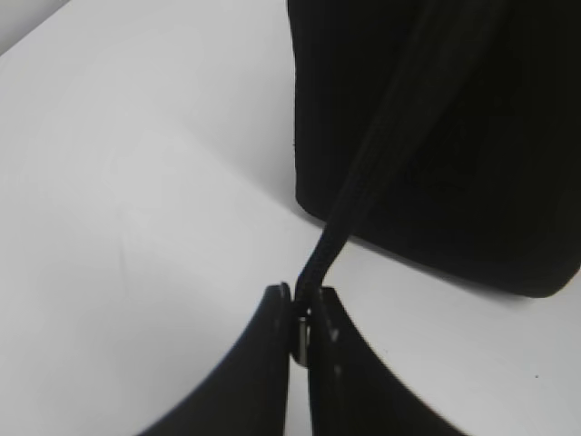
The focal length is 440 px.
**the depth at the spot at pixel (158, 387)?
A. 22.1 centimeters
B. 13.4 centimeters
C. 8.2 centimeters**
A

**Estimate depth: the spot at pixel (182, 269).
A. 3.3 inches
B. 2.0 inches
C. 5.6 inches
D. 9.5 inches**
D

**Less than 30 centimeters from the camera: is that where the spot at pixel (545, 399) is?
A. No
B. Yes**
B

